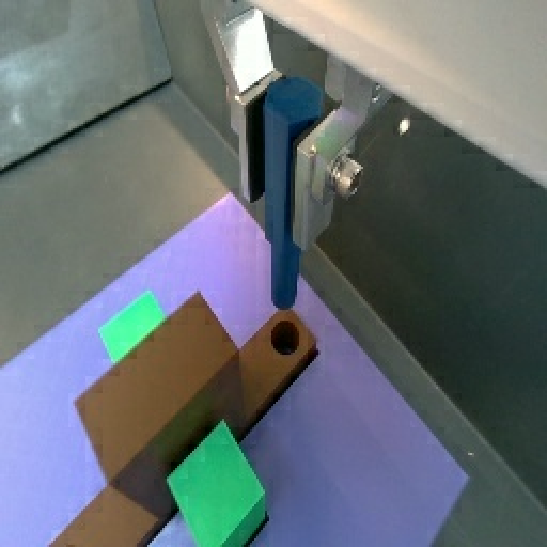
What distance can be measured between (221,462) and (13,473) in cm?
13.7

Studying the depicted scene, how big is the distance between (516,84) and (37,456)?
248 millimetres

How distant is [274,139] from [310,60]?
7.30 inches

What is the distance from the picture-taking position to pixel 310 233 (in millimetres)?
140

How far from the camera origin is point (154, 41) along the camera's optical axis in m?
0.445

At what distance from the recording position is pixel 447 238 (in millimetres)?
238

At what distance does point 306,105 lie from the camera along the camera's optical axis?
0.121 meters

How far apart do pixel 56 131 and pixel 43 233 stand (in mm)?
118

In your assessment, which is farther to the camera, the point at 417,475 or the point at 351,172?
the point at 417,475

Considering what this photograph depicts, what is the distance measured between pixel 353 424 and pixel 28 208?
365 mm

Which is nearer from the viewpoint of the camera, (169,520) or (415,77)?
(415,77)

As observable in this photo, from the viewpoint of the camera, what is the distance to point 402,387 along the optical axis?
0.884ft

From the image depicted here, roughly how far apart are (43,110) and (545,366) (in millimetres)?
517

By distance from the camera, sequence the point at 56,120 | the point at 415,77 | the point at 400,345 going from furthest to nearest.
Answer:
the point at 56,120
the point at 400,345
the point at 415,77

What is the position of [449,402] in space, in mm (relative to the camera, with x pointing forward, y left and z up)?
(265, -146, -78)

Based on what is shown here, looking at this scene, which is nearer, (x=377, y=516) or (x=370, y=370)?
(x=377, y=516)

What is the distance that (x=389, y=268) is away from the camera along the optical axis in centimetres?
27.9

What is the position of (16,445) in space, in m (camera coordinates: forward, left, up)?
(0.197, 0.150, -0.077)

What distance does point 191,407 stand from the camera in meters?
0.134

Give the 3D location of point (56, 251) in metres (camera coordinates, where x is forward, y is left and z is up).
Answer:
(0.330, 0.210, 0.017)

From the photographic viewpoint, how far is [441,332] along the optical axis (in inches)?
10.16

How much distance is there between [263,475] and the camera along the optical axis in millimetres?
191

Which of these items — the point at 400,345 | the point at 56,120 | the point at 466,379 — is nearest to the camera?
the point at 466,379
